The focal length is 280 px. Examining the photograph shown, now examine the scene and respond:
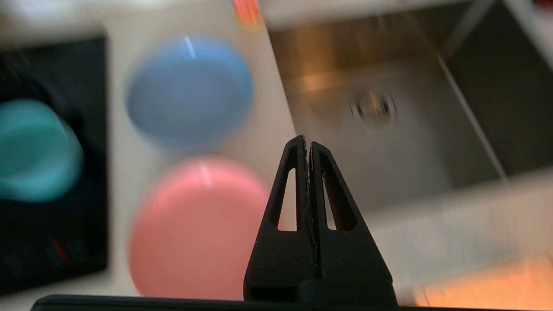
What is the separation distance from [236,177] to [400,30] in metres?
0.53

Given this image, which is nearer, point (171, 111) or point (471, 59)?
point (171, 111)

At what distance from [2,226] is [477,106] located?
0.95 meters

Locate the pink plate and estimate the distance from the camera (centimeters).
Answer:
[194,229], 38.7 centimeters

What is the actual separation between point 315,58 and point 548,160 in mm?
516

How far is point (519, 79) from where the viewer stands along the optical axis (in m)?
0.58

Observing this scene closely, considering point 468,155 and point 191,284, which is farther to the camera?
point 468,155

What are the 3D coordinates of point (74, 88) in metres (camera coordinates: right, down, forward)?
(-0.336, -0.117, 0.461)

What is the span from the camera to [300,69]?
2.217 ft

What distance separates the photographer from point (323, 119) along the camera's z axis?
0.70 meters

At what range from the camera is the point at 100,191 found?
0.40 meters

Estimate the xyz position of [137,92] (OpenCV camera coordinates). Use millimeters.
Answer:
(-224, -107, 448)

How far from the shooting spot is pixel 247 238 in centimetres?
38.4

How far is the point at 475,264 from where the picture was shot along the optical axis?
1.233 ft

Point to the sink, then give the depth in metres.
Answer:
[466, 130], 0.695 metres

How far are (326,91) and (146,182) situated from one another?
0.50m

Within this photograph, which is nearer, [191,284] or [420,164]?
[191,284]

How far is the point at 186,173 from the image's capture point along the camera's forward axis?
39.7 cm

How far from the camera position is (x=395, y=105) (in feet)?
2.36
